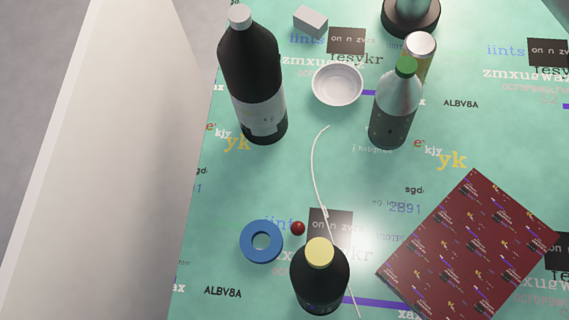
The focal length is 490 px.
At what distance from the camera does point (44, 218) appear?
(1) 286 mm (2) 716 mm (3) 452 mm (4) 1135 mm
2
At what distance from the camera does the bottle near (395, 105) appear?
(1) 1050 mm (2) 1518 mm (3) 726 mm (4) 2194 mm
3
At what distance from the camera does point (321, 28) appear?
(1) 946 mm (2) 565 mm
1
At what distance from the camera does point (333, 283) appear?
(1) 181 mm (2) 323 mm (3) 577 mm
3
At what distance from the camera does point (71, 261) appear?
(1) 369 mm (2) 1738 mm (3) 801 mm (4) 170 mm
3
